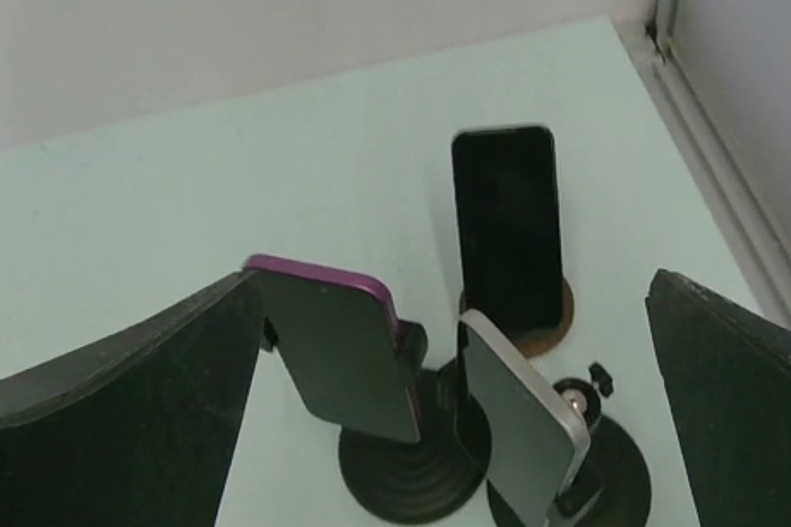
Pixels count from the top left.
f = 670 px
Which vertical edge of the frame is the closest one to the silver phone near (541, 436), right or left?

Right

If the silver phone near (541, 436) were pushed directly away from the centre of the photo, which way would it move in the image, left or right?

Right

